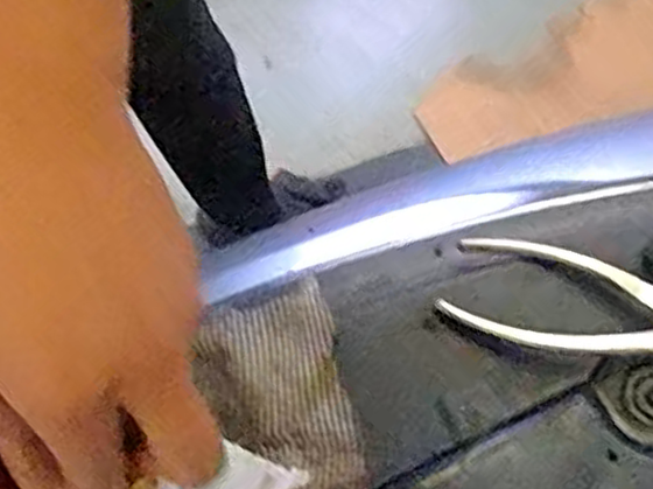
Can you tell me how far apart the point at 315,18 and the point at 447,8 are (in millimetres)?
250

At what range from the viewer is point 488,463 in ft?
1.250

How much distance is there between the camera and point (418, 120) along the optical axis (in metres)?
1.374

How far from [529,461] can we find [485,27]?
125.7 centimetres

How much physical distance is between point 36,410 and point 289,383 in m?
0.167

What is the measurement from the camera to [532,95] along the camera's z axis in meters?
1.373

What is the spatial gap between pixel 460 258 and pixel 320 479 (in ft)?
0.478

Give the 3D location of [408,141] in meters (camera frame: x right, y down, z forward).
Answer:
(0.135, -0.168, 1.349)

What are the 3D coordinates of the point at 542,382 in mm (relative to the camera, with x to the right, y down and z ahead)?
(108, 69, 404)

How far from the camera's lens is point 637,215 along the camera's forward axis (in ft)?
1.481

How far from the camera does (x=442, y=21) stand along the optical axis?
5.026 ft

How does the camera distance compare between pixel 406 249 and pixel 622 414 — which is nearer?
pixel 622 414

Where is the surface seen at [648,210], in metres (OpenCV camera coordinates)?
(0.183, -0.019, 0.456)

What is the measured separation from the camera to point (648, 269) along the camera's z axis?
1.367ft

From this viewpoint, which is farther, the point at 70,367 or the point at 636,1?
the point at 636,1

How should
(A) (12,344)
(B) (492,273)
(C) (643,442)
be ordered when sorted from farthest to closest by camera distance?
1. (B) (492,273)
2. (C) (643,442)
3. (A) (12,344)

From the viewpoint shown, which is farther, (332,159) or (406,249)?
(332,159)

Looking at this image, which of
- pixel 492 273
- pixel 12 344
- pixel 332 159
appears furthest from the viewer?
pixel 332 159

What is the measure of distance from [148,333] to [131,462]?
5.7cm

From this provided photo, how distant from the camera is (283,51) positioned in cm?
147.2

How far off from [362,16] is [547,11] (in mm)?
339

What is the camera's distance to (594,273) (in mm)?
420

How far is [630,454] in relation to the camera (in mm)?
375
